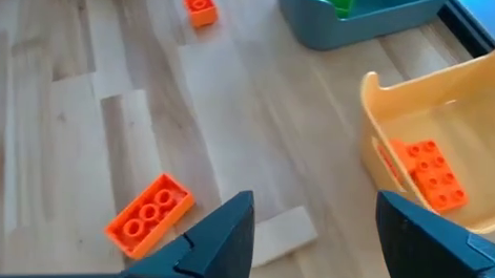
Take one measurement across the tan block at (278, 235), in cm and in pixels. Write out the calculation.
Real size ≈ 3.0 cm
Edge pixels: (271, 219), (286, 253)
Apparent size = √((286 - 271)² + (253 - 219)²) = 37 px
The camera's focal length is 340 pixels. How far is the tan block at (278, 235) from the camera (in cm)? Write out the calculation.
Depth = focal length · real size / apparent size = 340 · 3.0 / 37 = 27.6 cm
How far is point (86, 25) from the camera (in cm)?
39.6
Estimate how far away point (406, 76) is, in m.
0.379
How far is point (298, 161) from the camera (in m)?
0.326
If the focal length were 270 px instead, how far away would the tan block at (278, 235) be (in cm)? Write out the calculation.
Depth = focal length · real size / apparent size = 270 · 3.0 / 37 = 21.9 cm
